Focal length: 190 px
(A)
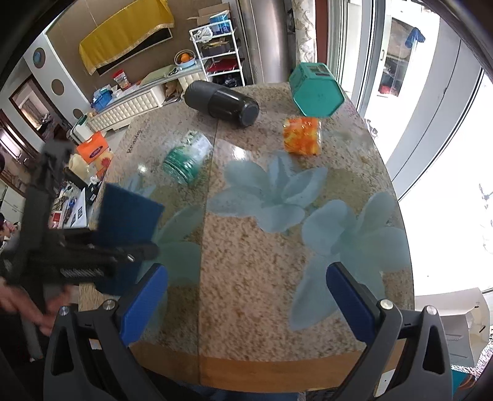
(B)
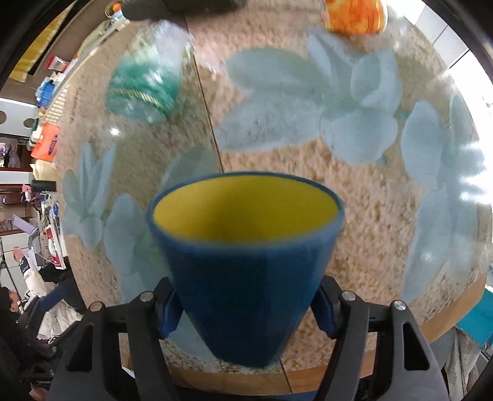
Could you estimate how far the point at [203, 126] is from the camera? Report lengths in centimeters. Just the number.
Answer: 14.5
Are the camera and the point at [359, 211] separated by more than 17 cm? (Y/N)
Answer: N
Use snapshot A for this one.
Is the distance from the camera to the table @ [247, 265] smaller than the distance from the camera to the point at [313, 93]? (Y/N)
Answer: Y
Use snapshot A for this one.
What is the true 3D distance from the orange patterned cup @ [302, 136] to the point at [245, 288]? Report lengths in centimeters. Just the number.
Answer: 23.9
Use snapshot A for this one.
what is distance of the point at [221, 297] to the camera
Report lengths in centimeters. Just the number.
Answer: 24.1
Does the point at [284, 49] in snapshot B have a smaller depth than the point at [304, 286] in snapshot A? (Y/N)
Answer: Y
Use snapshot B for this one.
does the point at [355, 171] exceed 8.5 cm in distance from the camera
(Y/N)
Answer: Y
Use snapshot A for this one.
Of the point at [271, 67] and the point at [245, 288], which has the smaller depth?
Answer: point at [245, 288]
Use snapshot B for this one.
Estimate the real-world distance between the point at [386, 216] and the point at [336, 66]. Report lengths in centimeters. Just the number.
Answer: 13.6
